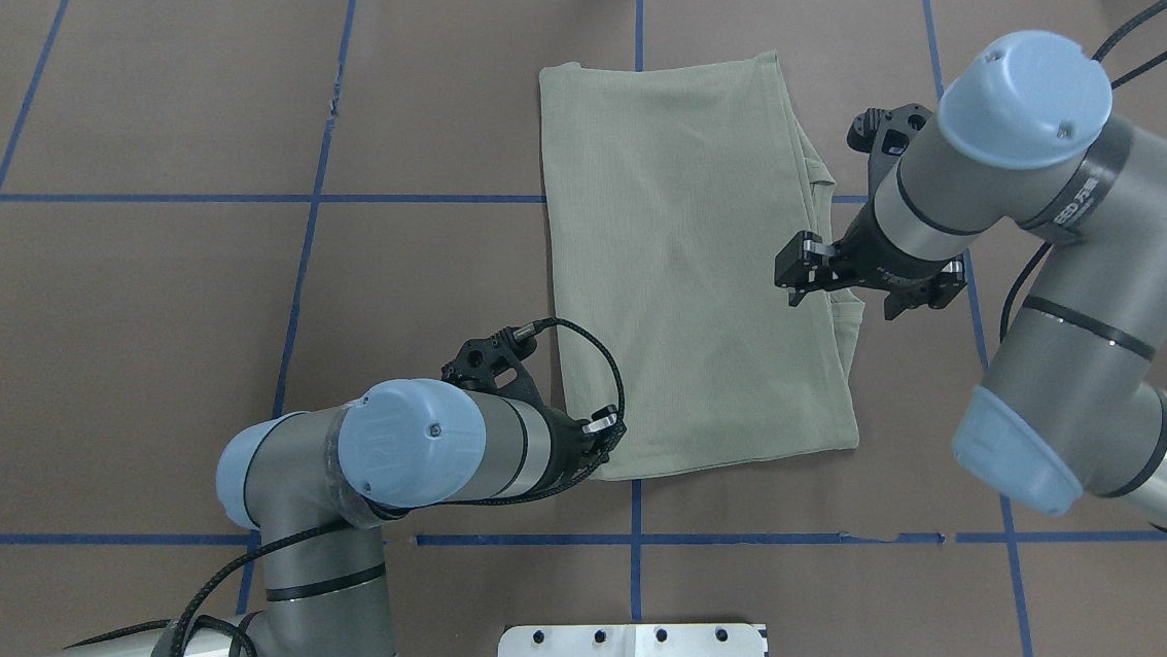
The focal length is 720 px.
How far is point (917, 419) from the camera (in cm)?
80.3
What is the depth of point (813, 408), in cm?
78.9
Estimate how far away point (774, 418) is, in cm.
78.5
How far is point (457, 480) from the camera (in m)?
0.444
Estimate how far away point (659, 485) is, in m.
0.777
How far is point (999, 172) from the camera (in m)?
0.401
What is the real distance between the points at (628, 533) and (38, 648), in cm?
58.9
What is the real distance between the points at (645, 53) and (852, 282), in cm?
53.0
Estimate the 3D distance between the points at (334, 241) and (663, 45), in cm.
49.6
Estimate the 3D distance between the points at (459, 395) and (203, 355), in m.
0.534
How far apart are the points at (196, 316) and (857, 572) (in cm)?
79.4
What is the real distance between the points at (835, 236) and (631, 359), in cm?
29.6
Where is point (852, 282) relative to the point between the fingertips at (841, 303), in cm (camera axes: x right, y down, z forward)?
-1.3, -1.9, -8.6
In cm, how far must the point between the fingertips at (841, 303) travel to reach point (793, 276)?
9.3
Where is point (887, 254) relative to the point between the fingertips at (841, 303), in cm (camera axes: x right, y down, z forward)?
-0.7, -3.9, -15.9
